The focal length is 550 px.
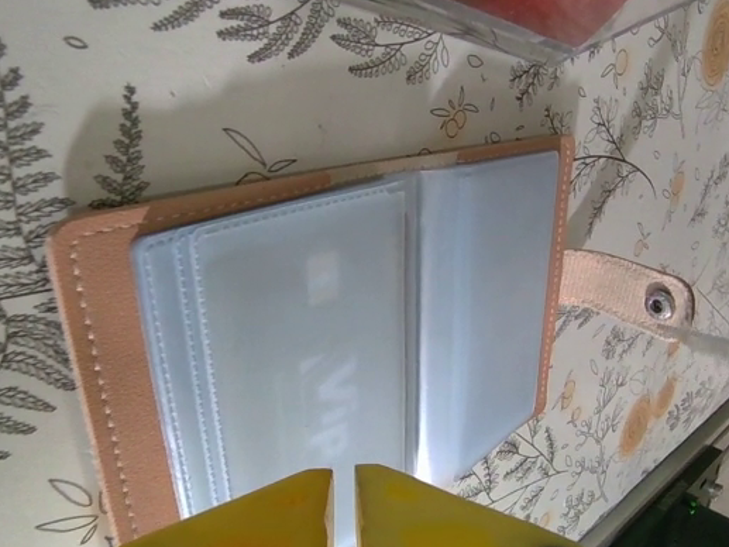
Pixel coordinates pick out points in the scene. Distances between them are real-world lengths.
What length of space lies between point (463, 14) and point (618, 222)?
0.438 ft

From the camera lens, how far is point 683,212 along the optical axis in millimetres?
287

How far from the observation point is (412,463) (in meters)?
0.15

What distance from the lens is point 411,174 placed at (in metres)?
0.13

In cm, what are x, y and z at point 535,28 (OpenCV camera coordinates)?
(4.5, -6.4, 14.8)

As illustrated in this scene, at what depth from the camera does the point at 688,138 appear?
0.27 meters

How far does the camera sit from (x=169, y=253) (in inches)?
3.66

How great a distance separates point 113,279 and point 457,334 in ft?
0.31

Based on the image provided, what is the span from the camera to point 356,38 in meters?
0.12

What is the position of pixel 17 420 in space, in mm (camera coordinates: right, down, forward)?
(-60, 25, 90)

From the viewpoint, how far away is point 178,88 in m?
0.10

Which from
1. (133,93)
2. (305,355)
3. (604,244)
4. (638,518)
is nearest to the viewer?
(133,93)

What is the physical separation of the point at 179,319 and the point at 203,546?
43mm

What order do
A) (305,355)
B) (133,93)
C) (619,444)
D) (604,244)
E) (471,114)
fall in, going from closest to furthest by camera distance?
1. (133,93)
2. (305,355)
3. (471,114)
4. (604,244)
5. (619,444)

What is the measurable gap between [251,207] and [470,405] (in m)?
0.10

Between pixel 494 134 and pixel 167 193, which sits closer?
pixel 167 193

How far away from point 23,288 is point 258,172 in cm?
4.9

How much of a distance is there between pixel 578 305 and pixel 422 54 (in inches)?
4.63

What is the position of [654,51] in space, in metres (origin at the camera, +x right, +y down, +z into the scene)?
(0.113, -0.087, 0.222)

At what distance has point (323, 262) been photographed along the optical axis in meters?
0.12

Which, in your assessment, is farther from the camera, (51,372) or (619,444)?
(619,444)

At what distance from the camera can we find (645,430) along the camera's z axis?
33.6cm

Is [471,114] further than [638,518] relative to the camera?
No
